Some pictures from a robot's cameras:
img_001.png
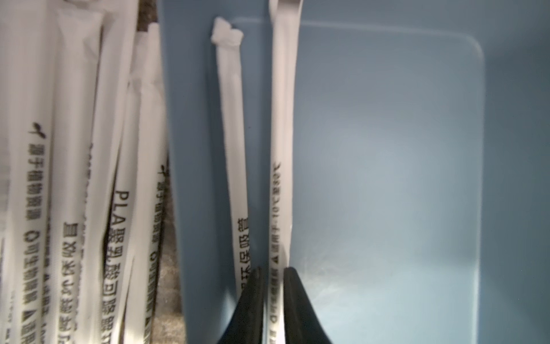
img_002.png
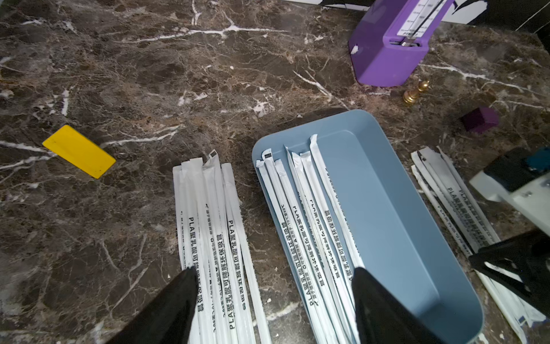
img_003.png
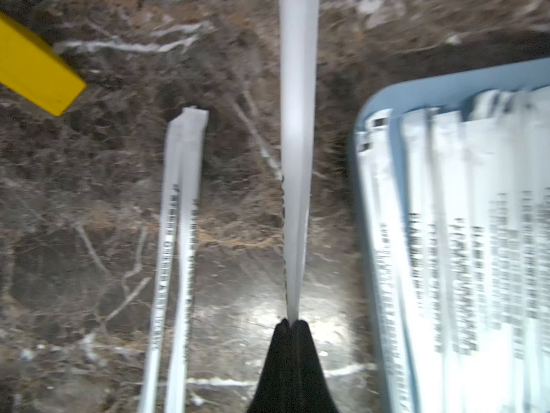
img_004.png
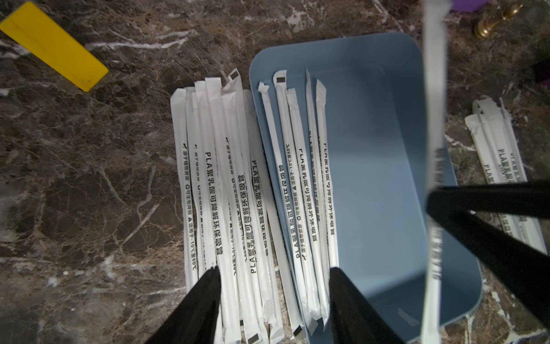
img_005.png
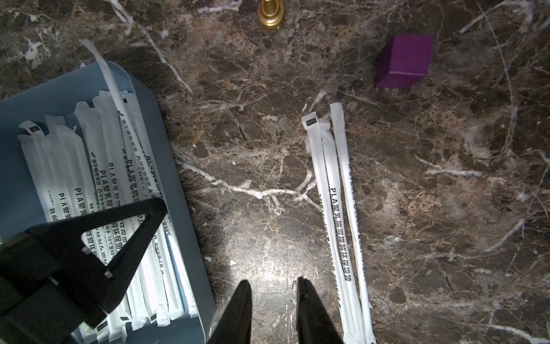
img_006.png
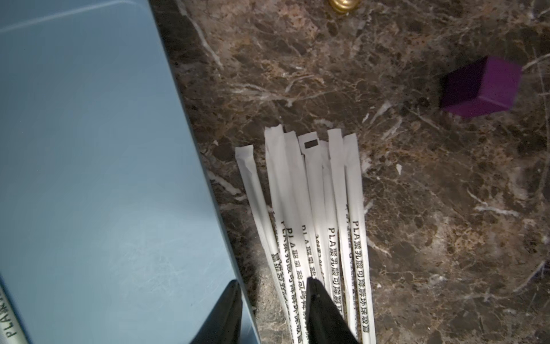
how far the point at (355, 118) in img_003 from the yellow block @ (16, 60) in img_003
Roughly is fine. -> 8in
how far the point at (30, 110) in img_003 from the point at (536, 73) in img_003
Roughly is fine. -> 13in
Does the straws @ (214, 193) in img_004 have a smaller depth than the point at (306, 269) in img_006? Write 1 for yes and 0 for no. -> 0
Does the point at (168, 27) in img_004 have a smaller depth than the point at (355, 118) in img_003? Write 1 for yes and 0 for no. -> 0
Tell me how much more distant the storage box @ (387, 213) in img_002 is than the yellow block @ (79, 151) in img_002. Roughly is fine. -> 2in
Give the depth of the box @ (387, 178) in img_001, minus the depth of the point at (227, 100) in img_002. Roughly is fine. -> -8in
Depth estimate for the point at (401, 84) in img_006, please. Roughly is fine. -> 6in
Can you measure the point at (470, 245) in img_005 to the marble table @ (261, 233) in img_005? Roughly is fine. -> 8in
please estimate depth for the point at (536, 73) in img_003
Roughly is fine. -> 5in
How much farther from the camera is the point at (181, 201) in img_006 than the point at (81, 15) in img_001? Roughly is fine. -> 3in
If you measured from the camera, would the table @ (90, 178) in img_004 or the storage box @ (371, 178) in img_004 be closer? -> The table
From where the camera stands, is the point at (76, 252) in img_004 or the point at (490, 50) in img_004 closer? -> The point at (76, 252) in img_004
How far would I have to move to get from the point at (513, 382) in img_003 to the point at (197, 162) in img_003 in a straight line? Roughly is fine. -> 11in
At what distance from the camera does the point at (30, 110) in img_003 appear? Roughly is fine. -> 6in
